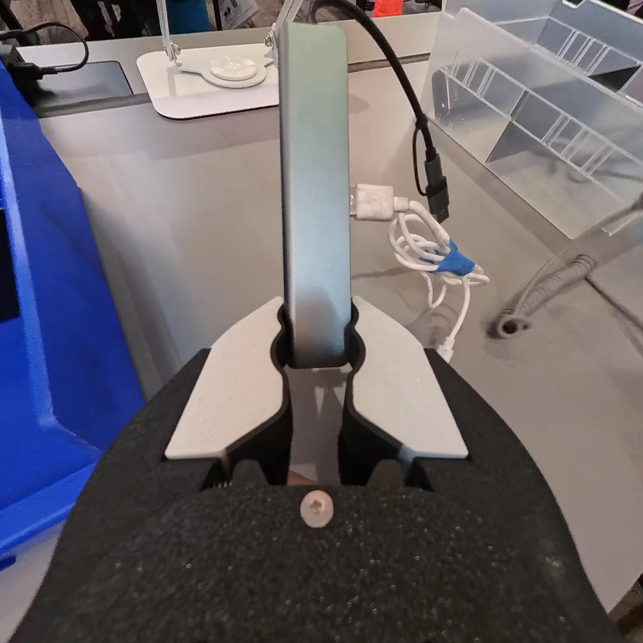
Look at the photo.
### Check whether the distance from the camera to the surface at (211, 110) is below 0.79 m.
yes

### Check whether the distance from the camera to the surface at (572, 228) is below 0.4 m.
yes

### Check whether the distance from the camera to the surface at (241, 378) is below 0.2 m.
yes

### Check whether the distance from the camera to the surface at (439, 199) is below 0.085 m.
no

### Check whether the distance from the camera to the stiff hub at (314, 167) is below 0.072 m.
no

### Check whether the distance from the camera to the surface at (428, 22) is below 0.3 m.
no

